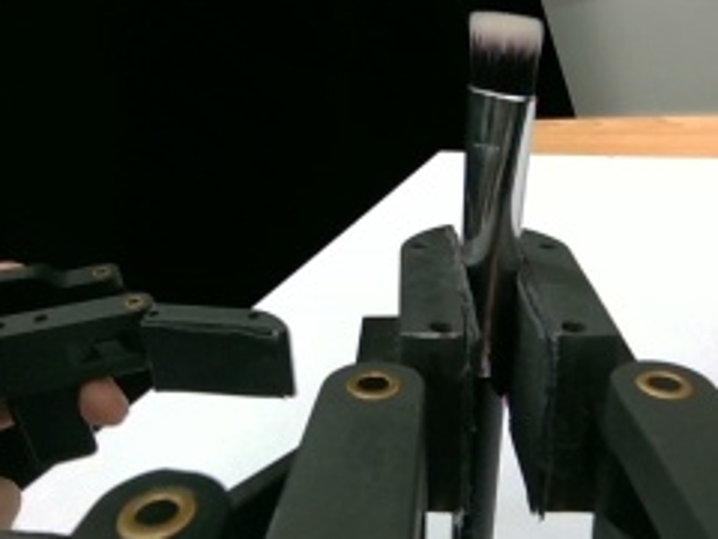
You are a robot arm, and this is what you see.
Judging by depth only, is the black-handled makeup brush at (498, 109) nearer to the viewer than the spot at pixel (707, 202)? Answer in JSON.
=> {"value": true}
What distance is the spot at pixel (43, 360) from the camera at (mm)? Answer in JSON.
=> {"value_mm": 176}
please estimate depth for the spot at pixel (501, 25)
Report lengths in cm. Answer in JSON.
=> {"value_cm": 8.2}
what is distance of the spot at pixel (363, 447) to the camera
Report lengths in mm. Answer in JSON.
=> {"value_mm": 61}
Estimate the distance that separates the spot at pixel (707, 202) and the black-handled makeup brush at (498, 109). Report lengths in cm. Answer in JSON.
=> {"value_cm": 35.9}
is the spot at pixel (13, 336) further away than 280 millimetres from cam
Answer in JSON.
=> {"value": false}
